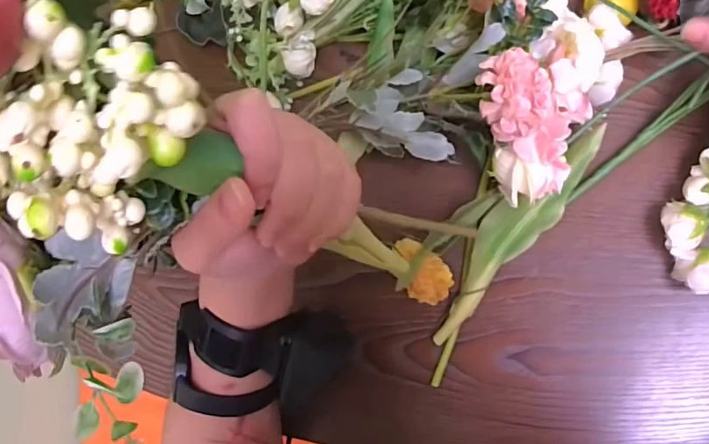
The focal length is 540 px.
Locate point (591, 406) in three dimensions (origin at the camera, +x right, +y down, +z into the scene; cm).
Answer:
(14.1, 12.3, 30.6)

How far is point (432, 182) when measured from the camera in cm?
36.8

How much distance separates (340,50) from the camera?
16.09 inches

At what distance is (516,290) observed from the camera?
33.6 centimetres

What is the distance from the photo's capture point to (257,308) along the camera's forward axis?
0.907 feet

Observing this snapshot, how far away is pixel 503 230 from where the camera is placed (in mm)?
324

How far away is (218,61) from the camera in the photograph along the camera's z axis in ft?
1.411

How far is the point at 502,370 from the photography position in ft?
1.082

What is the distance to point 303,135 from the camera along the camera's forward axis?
0.710 ft

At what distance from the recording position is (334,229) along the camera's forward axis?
23.6cm

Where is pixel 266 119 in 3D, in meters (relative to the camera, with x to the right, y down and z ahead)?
(-0.034, -0.037, 0.203)

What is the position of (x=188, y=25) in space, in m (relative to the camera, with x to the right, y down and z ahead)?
(-0.155, -0.161, 0.442)
